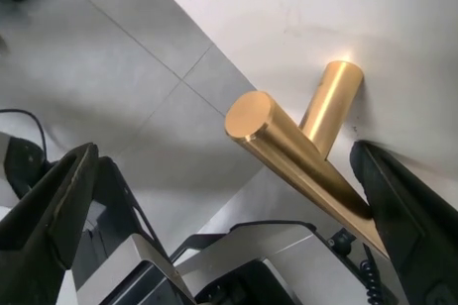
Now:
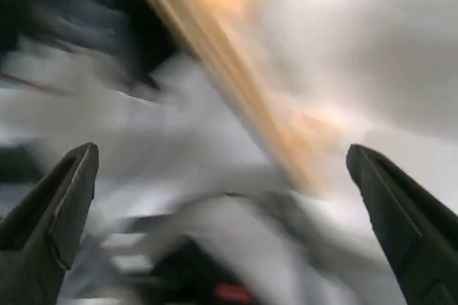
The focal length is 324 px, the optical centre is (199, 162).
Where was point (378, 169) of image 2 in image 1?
on the gripper
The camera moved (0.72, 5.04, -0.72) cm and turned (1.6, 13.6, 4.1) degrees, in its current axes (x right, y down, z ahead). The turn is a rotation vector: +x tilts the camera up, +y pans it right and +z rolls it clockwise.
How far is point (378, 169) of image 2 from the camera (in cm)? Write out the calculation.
Match in image 1: it moves with the camera, so can't triangulate
Depth ≈ 11.5 cm
